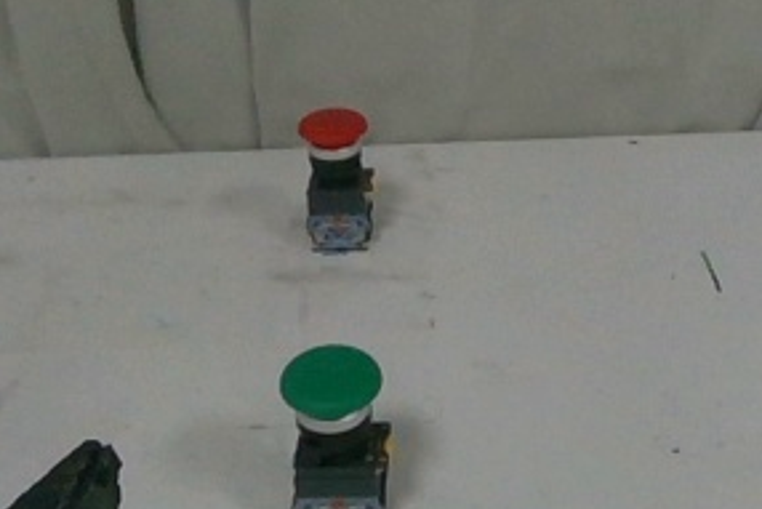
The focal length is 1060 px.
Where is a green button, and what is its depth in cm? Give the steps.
Position in the image: (331, 382)
Edge pixels: (281, 382), (379, 382)
Span in pixels = 379 - 281 = 98 px
Physical span: about 3.6 cm
Depth = focal length * physical span / span in pixels = 1060 * 3.6 / 98 = 38.9 cm
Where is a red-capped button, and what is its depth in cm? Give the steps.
Position in the image: (331, 129)
Edge pixels: (299, 129), (366, 129)
Span in pixels = 366 - 299 = 67 px
Physical span: about 3.6 cm
Depth = focal length * physical span / span in pixels = 1060 * 3.6 / 67 = 57.0 cm
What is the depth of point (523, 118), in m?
0.700
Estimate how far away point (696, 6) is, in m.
0.648
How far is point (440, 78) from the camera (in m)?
0.677
